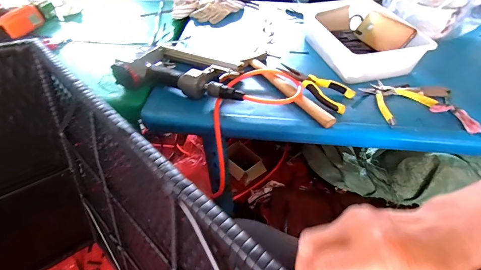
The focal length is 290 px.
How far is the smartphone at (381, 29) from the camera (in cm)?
72.1
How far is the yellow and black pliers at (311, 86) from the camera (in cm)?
59.8
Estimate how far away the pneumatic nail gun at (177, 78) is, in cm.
63.3
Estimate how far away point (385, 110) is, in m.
0.580
